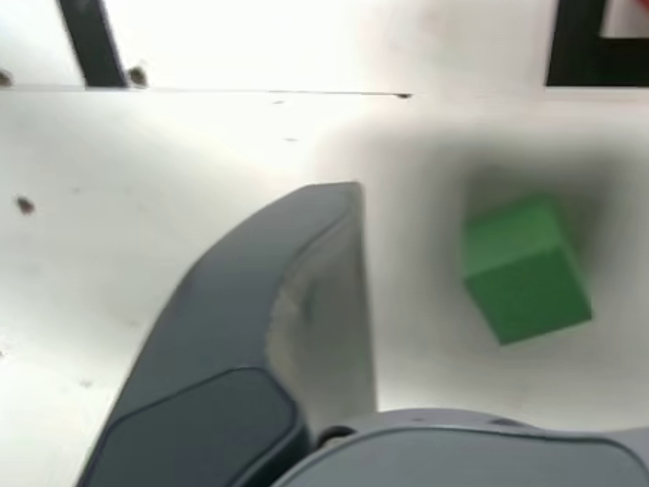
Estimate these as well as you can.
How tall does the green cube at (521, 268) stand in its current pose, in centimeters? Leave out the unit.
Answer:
4.1
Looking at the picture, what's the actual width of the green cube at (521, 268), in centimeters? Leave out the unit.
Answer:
4.1
